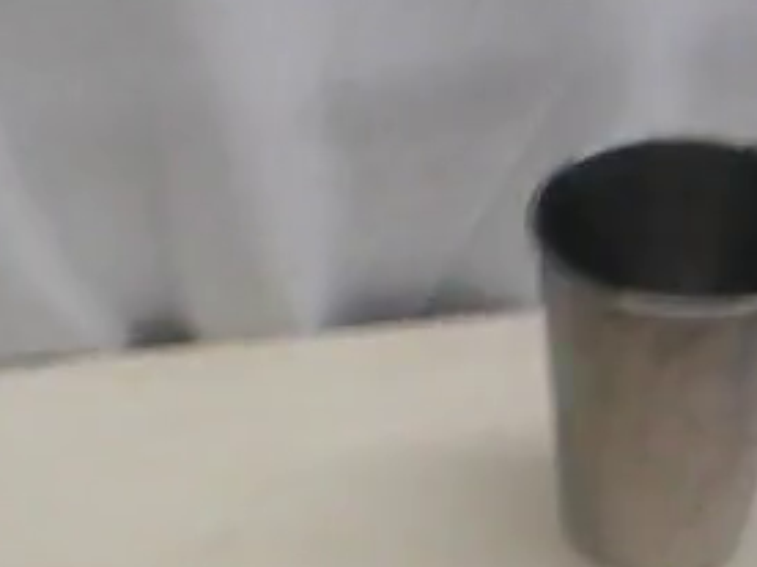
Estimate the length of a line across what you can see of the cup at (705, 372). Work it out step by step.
Real size ≈ 14.7 cm
Opposite edges: (680, 140), (726, 562)
Apparent size = sqrt((726 - 680)^2 + (562 - 140)^2) = 424 px
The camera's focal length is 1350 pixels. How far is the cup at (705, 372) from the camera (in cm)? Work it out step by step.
Depth = focal length * real size / apparent size = 1350 * 14.7 / 424 = 46.8 cm
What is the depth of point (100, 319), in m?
0.59
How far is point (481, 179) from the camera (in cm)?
54.8
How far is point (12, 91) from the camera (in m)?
0.51
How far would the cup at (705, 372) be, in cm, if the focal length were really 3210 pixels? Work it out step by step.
Depth = focal length * real size / apparent size = 3210 * 14.7 / 424 = 111.3 cm
